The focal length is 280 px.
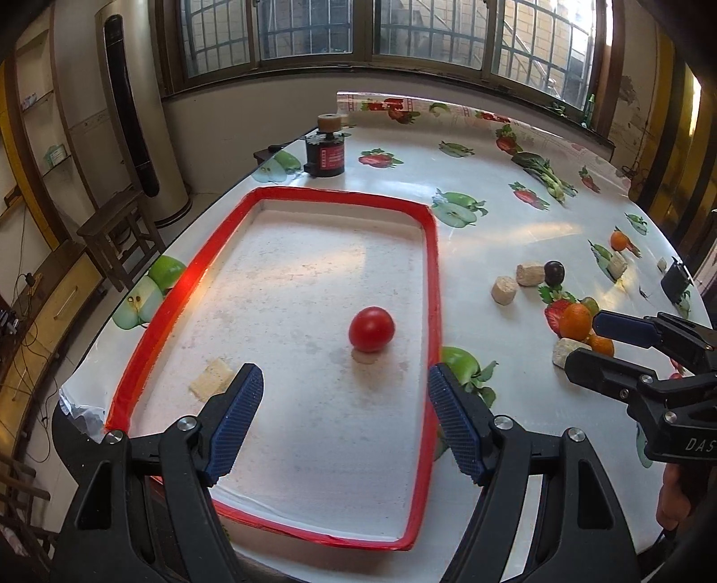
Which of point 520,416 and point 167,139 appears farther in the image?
point 167,139

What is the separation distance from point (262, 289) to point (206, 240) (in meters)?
0.10

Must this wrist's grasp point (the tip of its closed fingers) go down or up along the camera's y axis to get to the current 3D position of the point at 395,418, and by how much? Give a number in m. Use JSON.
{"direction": "down", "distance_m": 0.046}

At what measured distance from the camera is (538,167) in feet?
1.40

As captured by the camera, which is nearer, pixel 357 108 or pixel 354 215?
pixel 354 215

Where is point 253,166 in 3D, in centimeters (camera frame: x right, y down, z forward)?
(-59.1, -82.9, 159.5)

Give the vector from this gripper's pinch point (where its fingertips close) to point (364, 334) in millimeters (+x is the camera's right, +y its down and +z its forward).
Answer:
(13, -8, 50)

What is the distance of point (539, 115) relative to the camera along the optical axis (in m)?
0.87

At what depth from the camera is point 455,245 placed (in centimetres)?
28.1

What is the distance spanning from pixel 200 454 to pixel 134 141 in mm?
1909

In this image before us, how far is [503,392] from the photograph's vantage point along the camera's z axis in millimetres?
174

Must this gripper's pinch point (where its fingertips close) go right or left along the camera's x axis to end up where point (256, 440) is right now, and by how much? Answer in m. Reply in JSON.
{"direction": "left", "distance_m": 0.056}

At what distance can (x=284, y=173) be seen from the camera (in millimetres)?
376

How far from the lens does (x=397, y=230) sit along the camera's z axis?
0.954 feet

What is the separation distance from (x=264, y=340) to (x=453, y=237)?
22.5 cm

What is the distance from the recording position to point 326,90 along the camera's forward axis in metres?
1.14

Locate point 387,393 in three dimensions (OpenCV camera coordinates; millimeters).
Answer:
(29, 67, 177)

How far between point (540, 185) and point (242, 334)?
566mm

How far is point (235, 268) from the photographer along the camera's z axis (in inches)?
9.90

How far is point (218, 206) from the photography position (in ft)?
0.96

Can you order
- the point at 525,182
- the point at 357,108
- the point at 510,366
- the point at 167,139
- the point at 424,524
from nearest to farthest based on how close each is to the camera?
the point at 424,524 < the point at 510,366 < the point at 525,182 < the point at 357,108 < the point at 167,139

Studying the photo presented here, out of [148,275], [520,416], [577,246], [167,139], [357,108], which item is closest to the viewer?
[520,416]

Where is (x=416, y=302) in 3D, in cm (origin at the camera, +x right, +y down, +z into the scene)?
(6.1, 0.7, 22.9)

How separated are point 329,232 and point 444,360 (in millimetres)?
173

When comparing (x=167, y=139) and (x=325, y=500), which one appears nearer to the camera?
(x=325, y=500)

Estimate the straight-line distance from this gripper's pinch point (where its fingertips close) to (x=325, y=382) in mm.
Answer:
58

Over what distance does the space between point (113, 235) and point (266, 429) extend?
2.16 m
